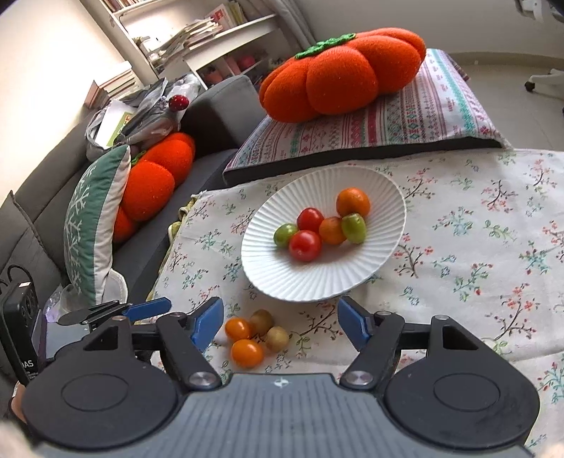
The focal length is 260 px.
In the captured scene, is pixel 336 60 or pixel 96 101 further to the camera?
pixel 96 101

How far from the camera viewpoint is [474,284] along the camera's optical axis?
21.1 centimetres

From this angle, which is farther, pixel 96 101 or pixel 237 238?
pixel 96 101

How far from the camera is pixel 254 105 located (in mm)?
736

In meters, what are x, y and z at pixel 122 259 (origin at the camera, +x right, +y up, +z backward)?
(-0.380, -0.068, -0.545)

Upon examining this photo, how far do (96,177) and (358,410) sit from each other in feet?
2.042

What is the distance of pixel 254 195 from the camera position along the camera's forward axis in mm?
493

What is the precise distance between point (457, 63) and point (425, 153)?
5.587ft

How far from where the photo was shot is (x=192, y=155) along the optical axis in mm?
655

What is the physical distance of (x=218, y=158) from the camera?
2.260 feet

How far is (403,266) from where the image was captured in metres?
0.270

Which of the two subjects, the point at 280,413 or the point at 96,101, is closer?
the point at 280,413

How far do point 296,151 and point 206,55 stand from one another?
3.451 feet

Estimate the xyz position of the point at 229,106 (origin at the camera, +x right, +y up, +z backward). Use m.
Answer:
(-0.142, 0.338, -0.661)

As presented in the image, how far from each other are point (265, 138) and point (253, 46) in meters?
1.708

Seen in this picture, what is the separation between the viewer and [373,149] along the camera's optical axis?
392 mm

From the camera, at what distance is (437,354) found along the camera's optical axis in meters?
0.059

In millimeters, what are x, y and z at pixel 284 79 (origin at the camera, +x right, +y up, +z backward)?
(5, 272, -426)

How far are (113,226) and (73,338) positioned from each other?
1.307 feet

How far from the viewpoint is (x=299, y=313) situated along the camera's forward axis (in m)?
0.291

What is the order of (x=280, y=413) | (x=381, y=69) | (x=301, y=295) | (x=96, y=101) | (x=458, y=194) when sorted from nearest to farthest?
(x=280, y=413), (x=301, y=295), (x=458, y=194), (x=381, y=69), (x=96, y=101)

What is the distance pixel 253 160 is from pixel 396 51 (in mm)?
352

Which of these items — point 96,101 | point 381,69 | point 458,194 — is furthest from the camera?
point 96,101
